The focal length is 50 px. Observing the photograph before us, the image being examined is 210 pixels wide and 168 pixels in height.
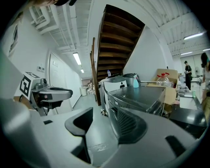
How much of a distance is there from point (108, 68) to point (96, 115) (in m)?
1.781

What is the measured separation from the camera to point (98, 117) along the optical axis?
1.290 meters

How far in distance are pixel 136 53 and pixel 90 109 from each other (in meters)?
2.009

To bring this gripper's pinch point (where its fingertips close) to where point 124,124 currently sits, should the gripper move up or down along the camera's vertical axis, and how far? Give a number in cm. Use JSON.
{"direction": "down", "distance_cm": 2.4}

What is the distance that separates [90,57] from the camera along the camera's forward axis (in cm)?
191.1

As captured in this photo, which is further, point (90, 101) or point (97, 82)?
point (90, 101)

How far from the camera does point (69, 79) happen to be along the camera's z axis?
2.199 m

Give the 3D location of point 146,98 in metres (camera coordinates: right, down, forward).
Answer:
(0.308, 0.120, 0.297)

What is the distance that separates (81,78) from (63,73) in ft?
9.151

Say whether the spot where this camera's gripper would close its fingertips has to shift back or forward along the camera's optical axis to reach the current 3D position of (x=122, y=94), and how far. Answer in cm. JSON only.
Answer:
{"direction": "forward", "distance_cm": 43.5}

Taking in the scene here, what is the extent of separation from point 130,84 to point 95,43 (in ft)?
5.446

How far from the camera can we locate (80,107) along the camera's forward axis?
6.802 ft

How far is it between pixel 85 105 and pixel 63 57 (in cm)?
242.4

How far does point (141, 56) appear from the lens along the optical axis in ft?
4.100

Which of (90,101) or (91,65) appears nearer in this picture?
(91,65)

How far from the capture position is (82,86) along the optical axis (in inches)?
174.03

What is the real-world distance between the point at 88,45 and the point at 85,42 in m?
0.206

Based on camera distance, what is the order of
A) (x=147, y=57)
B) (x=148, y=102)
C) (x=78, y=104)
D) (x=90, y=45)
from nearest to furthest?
(x=148, y=102), (x=147, y=57), (x=90, y=45), (x=78, y=104)

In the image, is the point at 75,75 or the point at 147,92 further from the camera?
the point at 75,75

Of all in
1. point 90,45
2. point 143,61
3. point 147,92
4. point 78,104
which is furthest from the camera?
point 78,104

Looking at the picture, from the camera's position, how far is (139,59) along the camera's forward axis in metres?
1.349

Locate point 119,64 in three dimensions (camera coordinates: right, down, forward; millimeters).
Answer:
(664, -794, 2059)

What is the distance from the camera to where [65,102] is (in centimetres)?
146.9

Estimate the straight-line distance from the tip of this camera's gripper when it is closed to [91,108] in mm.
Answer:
26

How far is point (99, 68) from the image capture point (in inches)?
71.89

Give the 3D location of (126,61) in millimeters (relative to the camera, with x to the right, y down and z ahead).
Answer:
(900, -873, 1841)

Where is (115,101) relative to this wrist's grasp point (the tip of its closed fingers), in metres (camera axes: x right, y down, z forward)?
(0.114, 0.137, 0.373)
